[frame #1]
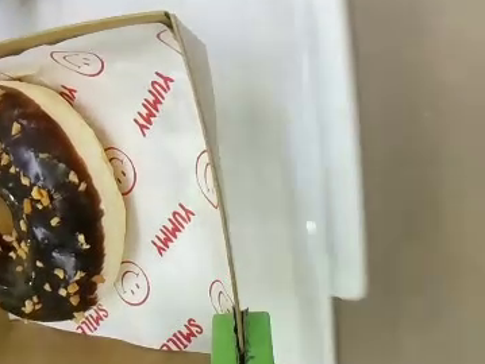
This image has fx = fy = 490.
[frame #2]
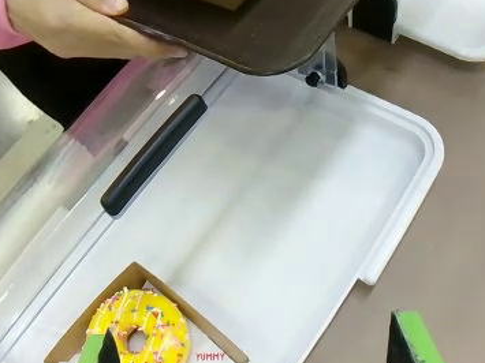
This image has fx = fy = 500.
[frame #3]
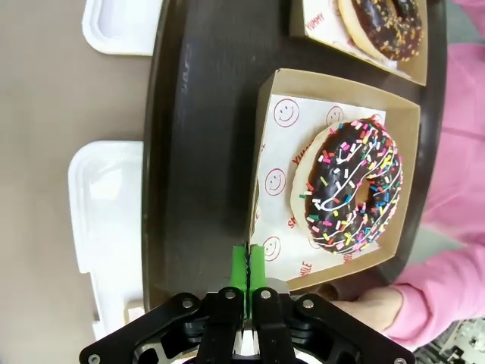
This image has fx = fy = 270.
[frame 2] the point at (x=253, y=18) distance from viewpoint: 34.1cm.
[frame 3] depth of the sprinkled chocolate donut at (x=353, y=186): 16.1cm.
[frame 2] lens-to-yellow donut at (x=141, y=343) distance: 41.1cm.
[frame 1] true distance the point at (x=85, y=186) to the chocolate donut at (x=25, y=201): 2.1cm.
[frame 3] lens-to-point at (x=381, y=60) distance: 17.9cm.
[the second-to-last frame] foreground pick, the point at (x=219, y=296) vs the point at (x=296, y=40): The point at (x=296, y=40).
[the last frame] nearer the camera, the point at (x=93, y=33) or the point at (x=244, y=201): The point at (x=244, y=201).
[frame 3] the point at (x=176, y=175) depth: 16.9cm.
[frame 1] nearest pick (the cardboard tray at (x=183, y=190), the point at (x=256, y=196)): The cardboard tray at (x=183, y=190).
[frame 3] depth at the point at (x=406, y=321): 23.4cm.
